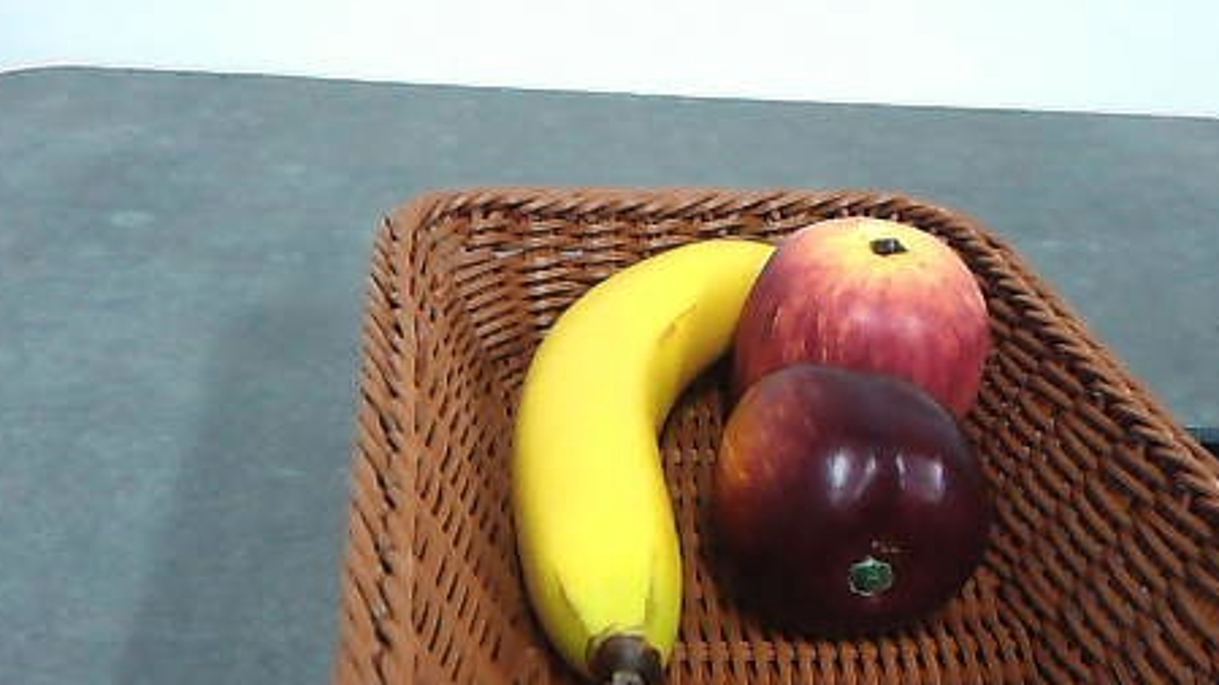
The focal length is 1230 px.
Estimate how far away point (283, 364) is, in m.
0.418
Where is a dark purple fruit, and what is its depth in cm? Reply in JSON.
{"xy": [849, 499], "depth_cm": 27.4}
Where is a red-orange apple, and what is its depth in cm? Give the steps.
Pixel: (868, 301)
Edge pixels: (747, 296), (990, 324)
Size in the image = sqrt((990 - 747)**2 + (324 - 296)**2) = 245 px
Physical size ~ 6.6 cm
Distance from the camera = focal length * physical size / size in the image = 1230 * 6.6 / 245 = 33.1 cm
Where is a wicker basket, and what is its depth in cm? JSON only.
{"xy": [429, 607], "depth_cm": 23.8}
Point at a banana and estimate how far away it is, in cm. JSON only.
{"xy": [610, 450], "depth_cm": 29.5}
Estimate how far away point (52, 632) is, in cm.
30.0
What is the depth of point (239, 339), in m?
0.431
